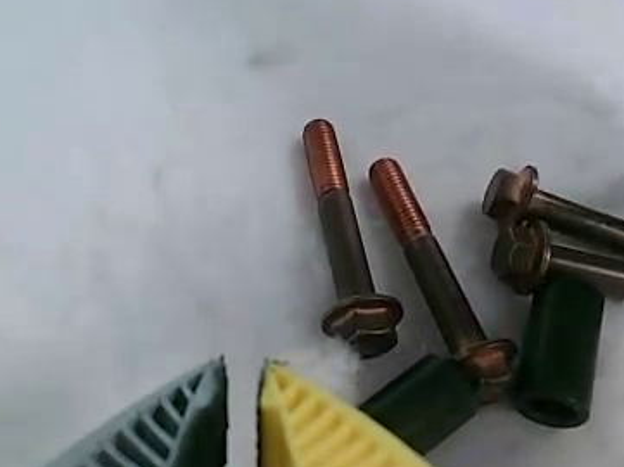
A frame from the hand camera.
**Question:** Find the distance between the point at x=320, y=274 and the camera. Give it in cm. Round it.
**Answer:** 24 centimetres

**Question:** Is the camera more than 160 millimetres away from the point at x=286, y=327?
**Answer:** yes

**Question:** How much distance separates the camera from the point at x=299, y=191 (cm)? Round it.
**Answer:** 25 centimetres

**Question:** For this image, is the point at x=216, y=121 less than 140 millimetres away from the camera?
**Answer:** no

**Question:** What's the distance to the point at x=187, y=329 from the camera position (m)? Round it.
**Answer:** 0.22 metres

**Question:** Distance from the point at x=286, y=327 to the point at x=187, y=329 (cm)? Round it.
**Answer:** 3 centimetres

